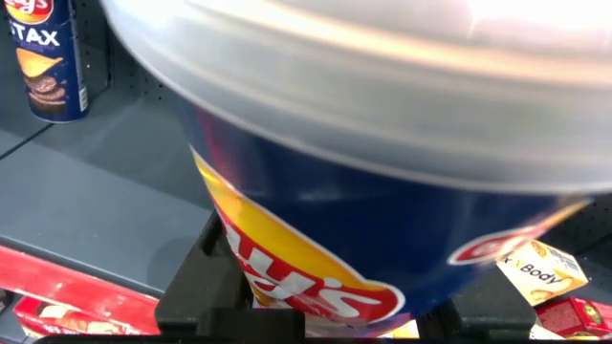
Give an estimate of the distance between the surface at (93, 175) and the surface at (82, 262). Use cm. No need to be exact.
11 cm.

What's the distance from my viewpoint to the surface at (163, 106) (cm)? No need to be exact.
48 cm.

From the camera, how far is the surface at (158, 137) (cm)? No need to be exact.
44 cm.

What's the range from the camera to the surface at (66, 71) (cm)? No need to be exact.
35 cm.

